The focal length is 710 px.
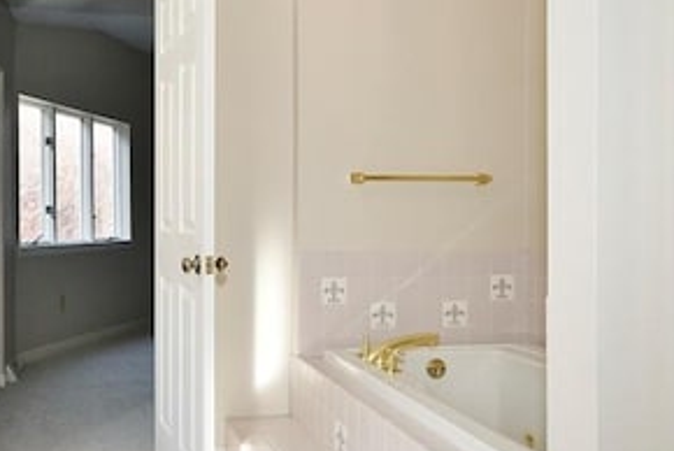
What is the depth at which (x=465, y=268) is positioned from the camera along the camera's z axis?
3.05 meters

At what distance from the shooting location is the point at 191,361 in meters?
2.22

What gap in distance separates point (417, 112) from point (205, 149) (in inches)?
46.8

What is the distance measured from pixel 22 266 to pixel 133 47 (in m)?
2.47

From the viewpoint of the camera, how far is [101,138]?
590 centimetres

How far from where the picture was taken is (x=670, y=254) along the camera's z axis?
3.85 feet

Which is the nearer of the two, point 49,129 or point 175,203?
point 175,203

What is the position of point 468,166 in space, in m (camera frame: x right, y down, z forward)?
(0.53, -0.25, 3.07)

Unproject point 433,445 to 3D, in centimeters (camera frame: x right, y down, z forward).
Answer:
(23, 54, 182)

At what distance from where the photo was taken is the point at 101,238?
5905 millimetres

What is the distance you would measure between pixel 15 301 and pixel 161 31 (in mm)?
2786

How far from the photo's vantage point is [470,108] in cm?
307

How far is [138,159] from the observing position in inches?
249

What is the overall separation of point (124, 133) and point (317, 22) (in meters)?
3.81

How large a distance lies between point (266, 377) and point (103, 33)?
157 inches

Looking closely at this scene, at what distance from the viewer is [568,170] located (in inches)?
47.0

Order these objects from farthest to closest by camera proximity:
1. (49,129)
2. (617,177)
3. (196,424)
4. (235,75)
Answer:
(49,129) → (235,75) → (196,424) → (617,177)

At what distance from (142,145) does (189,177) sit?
431 cm

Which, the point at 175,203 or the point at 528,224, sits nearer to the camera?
the point at 175,203

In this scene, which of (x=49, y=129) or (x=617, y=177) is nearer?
(x=617, y=177)

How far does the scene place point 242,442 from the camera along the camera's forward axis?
254 centimetres

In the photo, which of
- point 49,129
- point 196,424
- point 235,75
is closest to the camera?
point 196,424

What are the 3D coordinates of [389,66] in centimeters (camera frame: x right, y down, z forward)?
(20, -66, 296)
